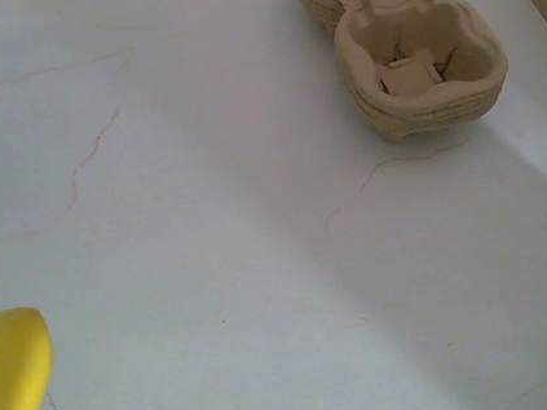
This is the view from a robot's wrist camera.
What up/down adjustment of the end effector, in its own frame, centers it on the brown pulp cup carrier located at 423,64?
Move the gripper 4.0 cm down.

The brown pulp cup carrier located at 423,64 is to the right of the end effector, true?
yes

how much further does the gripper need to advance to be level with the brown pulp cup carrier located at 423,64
About 30.4 cm along the axis.

